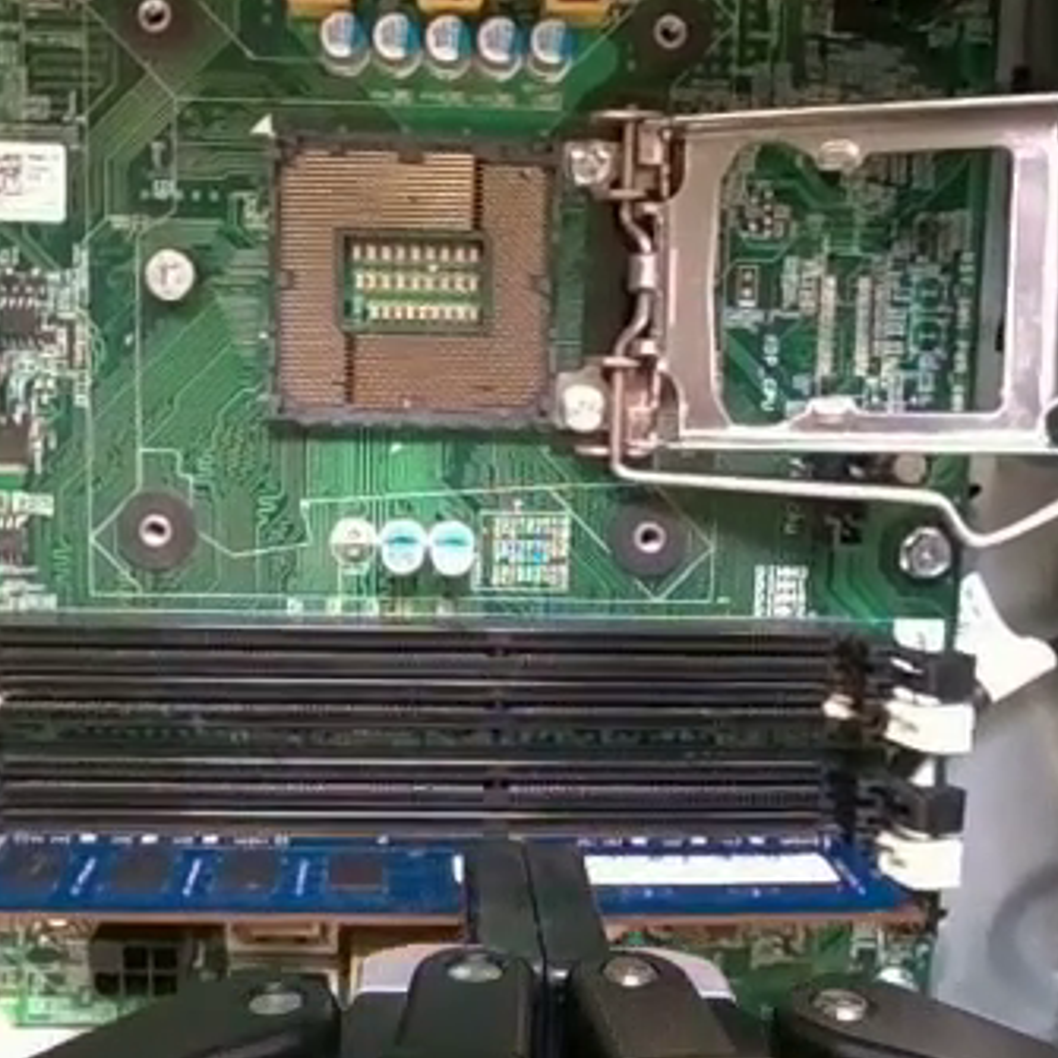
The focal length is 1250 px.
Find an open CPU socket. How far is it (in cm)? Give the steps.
Location: (418, 276)
Edge pixels: (416, 143), (416, 424)
Span in the image = 424 − 143 = 281 px
True span ≈ 4.1 cm
Depth = focal length × true span ÷ span in the image = 1250 × 4.1 ÷ 281 = 18.2 cm
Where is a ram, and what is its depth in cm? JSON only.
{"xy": [210, 879], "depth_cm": 17.5}
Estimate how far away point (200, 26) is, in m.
0.178
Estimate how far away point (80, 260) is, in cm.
18.2
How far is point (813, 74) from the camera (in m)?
0.182
